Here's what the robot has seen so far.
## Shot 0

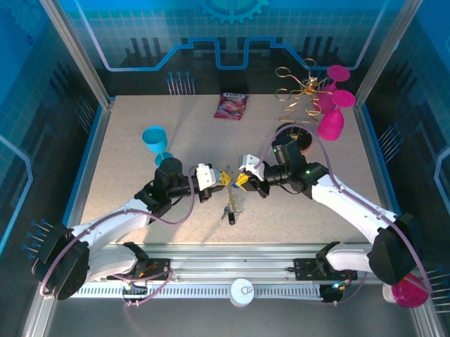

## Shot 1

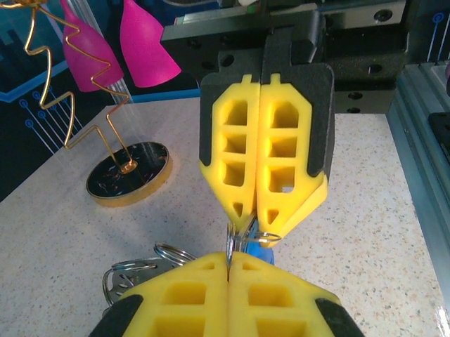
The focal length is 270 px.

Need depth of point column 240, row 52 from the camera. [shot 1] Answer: 11.3 cm.
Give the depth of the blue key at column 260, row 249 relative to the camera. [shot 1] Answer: 11.2 cm.
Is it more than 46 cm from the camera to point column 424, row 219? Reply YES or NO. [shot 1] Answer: NO.
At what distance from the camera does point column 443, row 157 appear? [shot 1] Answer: 37.1 cm.
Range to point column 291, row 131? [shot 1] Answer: 9.8 cm.
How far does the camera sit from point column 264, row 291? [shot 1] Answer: 7.3 cm.
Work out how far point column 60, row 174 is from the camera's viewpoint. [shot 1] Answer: 56.0 cm.
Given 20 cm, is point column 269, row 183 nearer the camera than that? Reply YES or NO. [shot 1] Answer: YES.
